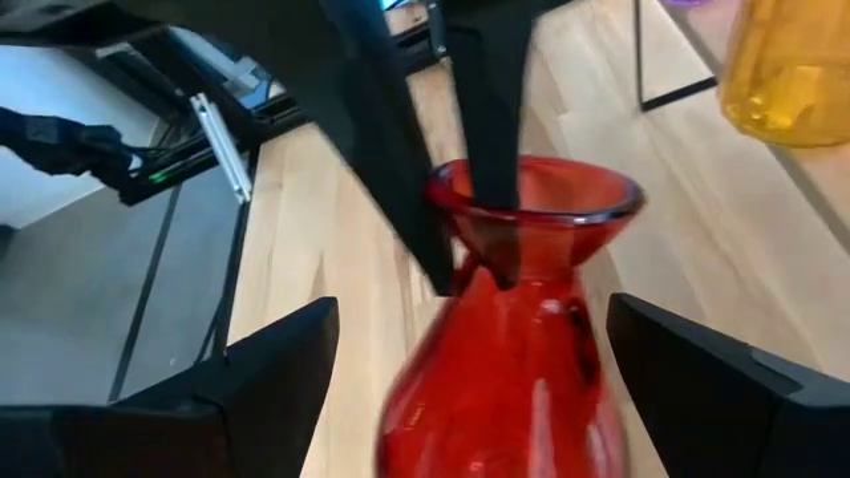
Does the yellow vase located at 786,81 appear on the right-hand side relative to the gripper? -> Yes.
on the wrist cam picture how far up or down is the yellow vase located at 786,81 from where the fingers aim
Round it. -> 2 inches up.
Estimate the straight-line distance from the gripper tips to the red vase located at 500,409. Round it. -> 1 inch.
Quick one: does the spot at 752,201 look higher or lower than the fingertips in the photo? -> In the photo, the spot at 752,201 appears higher than the fingertips.
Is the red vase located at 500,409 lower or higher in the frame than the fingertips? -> In the frame, the red vase located at 500,409 appears lower than the fingertips.
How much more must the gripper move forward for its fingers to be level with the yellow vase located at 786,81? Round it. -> 3 inches.
